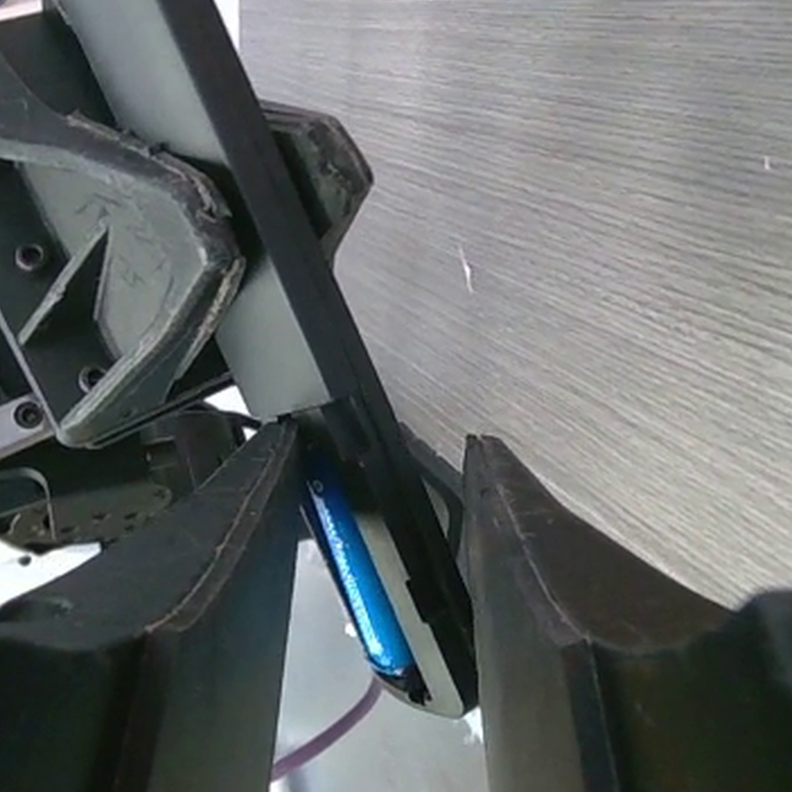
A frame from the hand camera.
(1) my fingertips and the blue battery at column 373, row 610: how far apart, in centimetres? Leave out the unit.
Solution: 2.7
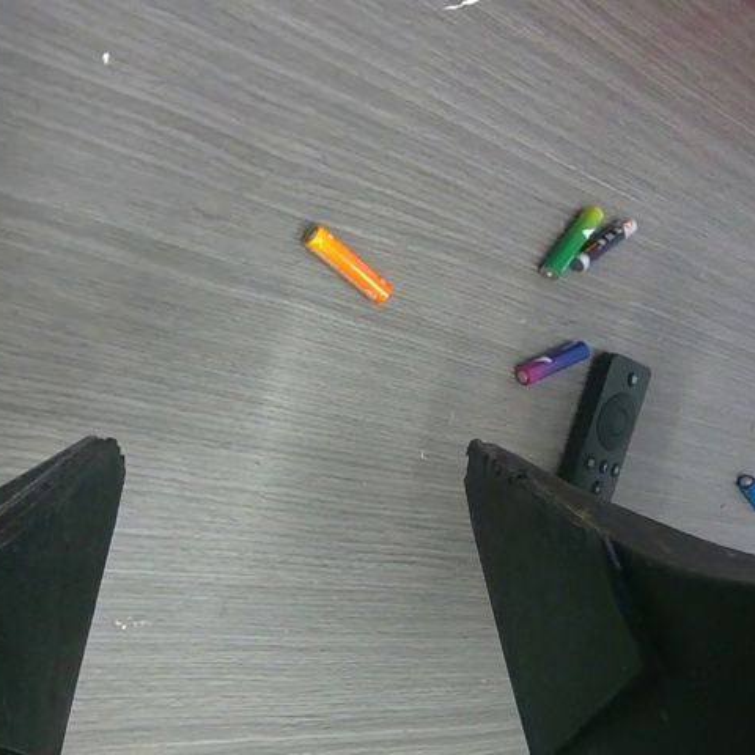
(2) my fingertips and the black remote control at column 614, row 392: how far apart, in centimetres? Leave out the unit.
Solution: 24.2
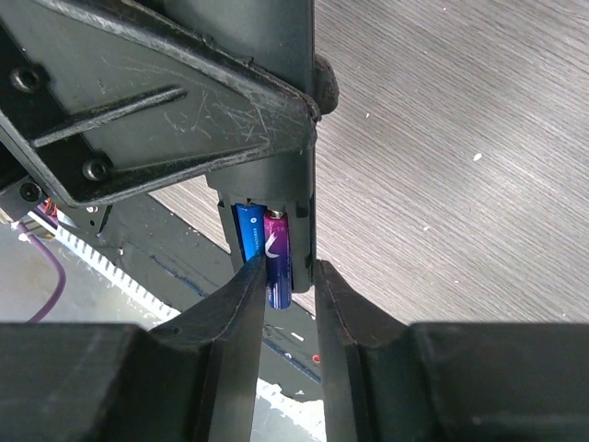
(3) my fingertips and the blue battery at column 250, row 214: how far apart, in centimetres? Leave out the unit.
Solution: 3.1
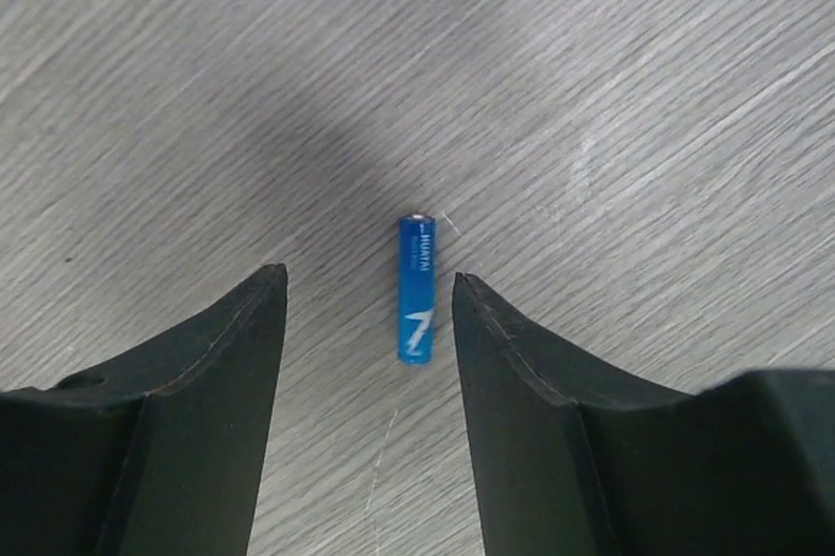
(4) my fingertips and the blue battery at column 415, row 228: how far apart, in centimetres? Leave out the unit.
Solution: 2.2
